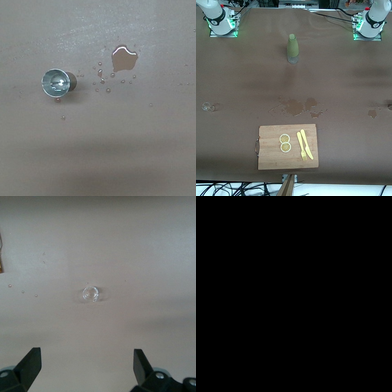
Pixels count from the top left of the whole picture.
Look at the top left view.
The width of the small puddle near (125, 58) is 6 centimetres.
